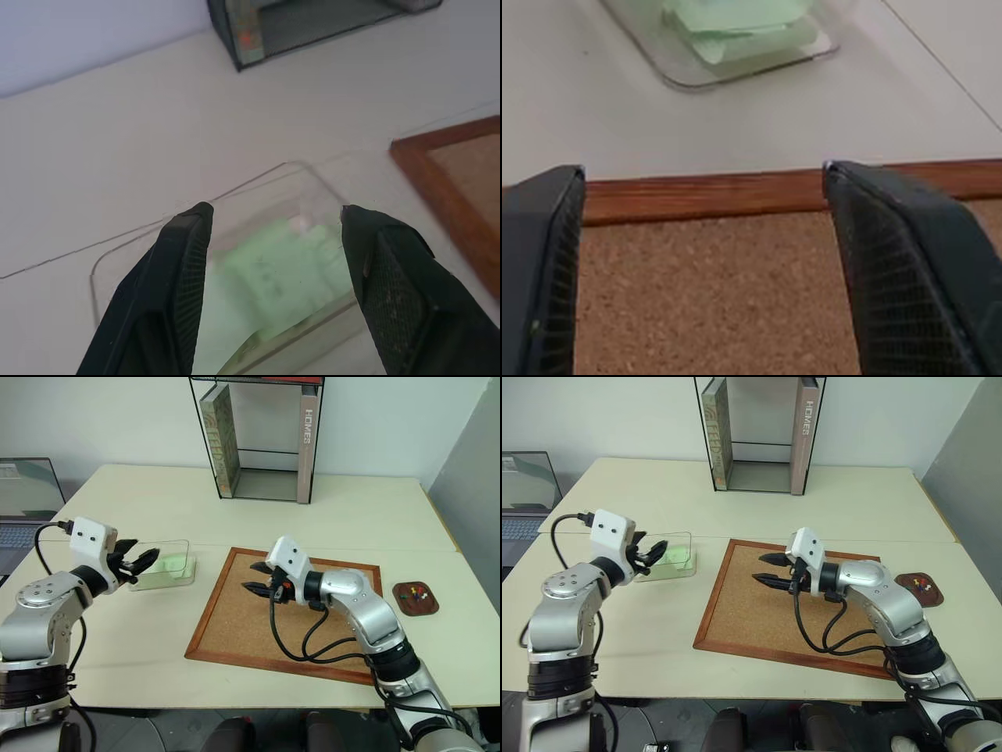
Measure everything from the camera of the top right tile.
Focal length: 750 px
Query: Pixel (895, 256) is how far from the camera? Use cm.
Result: About 7.9 centimeters from the camera.
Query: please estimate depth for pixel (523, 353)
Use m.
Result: 0.061 meters, roughly.
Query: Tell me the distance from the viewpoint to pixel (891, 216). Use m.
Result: I'd say 0.081 meters.
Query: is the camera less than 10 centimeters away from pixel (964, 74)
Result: No
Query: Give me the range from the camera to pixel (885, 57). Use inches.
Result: Depth: 14.0 inches.
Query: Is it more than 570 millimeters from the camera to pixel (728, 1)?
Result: No
